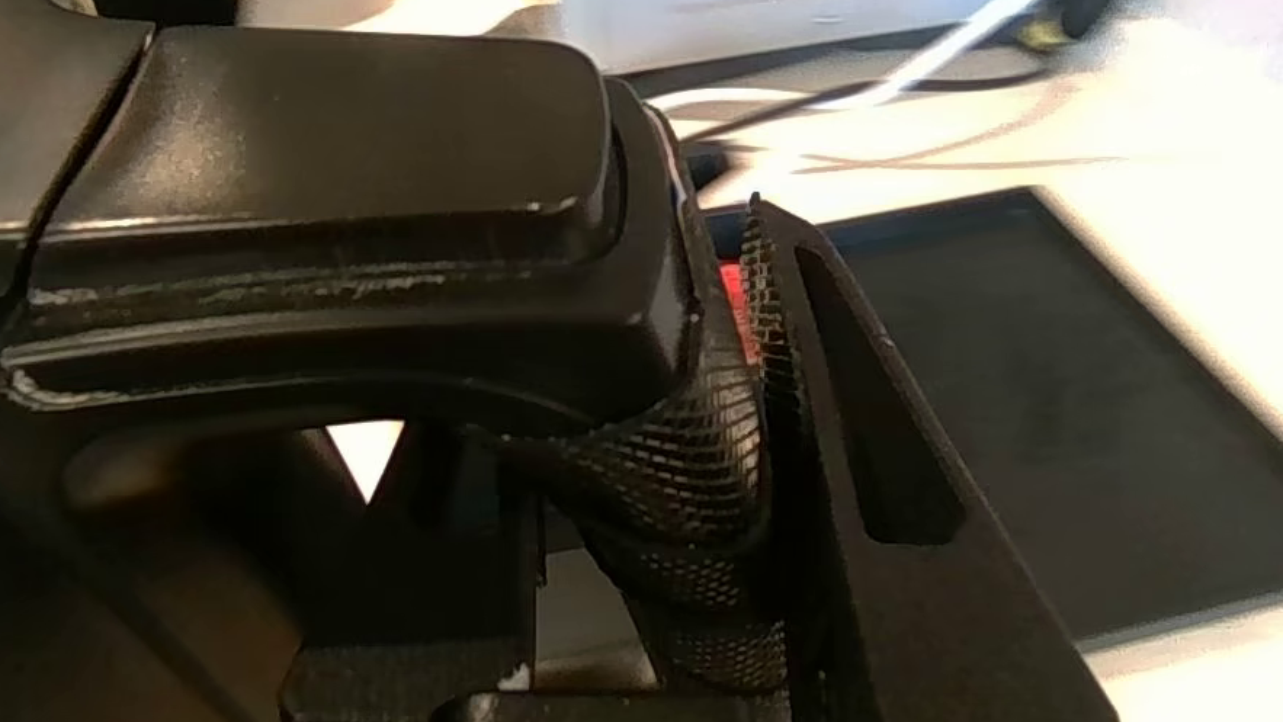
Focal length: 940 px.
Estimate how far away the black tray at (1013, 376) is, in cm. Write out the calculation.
Actual span ≈ 23.7 cm
Edge pixels: (854, 220), (1247, 606)
Span in the image = sqrt((1247 - 854)^2 + (606 - 220)^2) = 551 px
Distance = focal length * actual span / span in the image = 940 * 23.7 / 551 = 40.4 cm
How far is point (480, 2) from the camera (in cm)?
84.5
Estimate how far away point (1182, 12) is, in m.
0.58
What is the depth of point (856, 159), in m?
0.58
